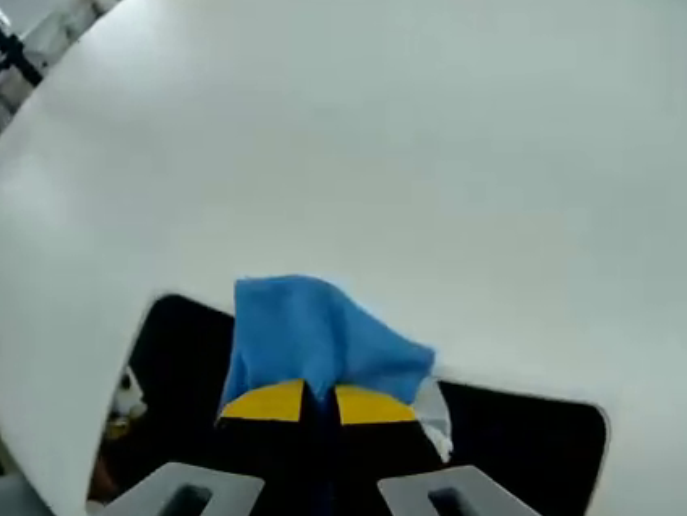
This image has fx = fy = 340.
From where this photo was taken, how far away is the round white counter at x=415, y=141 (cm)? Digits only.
17.8

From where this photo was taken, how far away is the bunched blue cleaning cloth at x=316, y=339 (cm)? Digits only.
11.4

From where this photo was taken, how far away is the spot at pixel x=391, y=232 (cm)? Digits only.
16.0

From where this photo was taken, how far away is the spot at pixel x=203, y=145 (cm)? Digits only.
20.4

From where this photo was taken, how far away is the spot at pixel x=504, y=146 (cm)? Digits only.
16.9

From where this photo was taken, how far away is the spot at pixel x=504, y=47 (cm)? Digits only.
20.3

